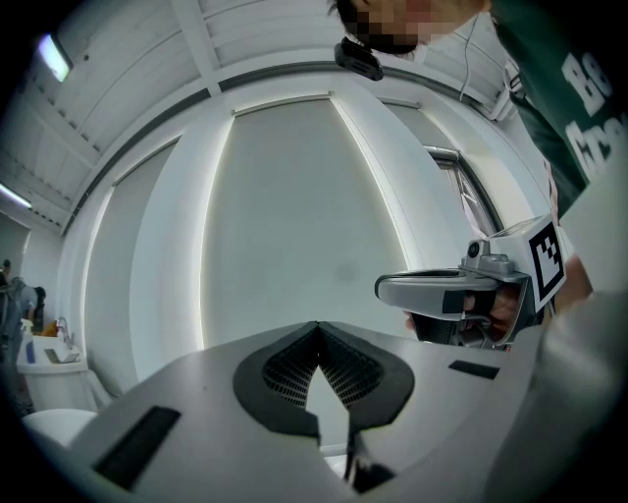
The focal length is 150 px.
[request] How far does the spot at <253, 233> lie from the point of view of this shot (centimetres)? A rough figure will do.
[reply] I'd say 51 centimetres.
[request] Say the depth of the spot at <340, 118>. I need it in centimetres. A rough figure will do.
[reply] It's roughly 73 centimetres from the lens.
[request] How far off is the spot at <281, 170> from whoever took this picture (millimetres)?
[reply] Roughly 596 millimetres.
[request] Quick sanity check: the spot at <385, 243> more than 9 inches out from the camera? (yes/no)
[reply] yes
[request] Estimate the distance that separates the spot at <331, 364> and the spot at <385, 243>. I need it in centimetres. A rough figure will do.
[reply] Roughly 47 centimetres in a straight line.
